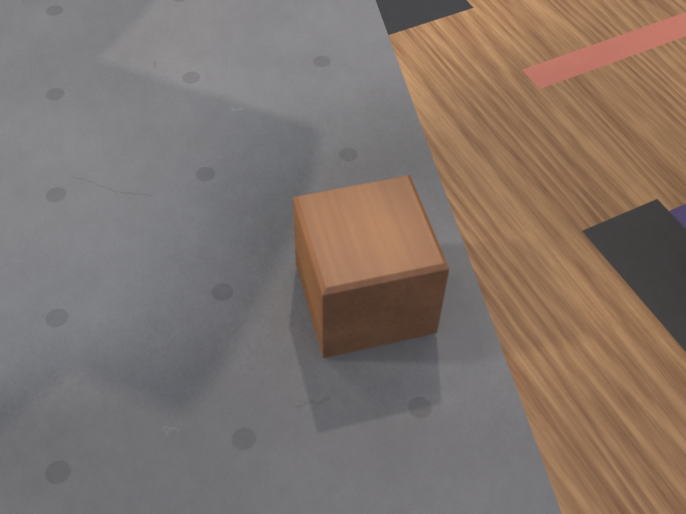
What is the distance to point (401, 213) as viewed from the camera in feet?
0.788

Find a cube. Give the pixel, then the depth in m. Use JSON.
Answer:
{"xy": [369, 265], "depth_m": 0.229}

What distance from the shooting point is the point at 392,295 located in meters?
0.233

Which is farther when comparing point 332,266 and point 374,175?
point 374,175

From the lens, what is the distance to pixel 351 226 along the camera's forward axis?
0.237m

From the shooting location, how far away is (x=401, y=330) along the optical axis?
0.819ft

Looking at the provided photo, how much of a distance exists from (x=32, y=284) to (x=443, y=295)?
0.126 meters

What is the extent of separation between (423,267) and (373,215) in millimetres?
22

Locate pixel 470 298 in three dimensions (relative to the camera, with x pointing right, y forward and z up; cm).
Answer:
(3.9, 26.5, -1.3)

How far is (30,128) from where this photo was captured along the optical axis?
1.005 ft

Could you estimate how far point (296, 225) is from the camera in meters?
0.248

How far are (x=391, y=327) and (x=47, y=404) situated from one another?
0.099 metres

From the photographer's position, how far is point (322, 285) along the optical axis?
0.226 meters

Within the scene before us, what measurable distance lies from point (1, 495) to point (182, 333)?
65 millimetres

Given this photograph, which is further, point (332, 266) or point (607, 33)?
point (607, 33)

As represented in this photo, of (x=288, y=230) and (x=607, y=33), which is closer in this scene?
(x=288, y=230)

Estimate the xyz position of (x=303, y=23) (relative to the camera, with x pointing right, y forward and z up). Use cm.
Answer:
(-1.6, 34.3, 9.2)

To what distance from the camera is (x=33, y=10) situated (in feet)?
1.135
